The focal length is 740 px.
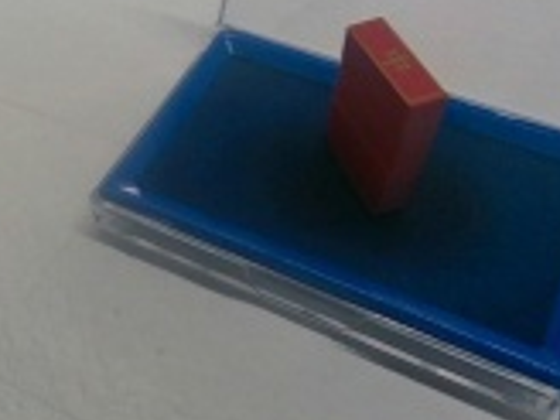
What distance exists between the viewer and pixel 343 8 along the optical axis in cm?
28.1

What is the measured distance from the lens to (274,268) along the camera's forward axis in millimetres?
207

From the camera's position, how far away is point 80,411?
0.189 m

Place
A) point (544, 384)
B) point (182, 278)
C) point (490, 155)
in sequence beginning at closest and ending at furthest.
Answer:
1. point (544, 384)
2. point (182, 278)
3. point (490, 155)

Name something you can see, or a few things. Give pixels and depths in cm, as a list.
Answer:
- blue case [356, 291]: 20.2 cm

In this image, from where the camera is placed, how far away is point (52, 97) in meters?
0.261

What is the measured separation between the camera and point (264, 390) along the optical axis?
0.199 meters

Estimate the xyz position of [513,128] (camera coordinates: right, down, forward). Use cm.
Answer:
(6.7, -2.4, 24.3)

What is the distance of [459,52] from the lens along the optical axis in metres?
0.282

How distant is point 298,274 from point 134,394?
0.055m

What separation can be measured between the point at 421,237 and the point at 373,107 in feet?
0.130

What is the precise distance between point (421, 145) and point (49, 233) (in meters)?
0.110

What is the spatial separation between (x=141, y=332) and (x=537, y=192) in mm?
119

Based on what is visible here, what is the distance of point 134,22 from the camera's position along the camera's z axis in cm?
28.9

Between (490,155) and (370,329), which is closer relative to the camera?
(370,329)

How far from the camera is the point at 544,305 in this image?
207 millimetres

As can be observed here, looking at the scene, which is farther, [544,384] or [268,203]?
[268,203]

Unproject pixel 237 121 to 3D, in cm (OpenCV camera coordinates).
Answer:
(-1.4, -2.8, 23.9)
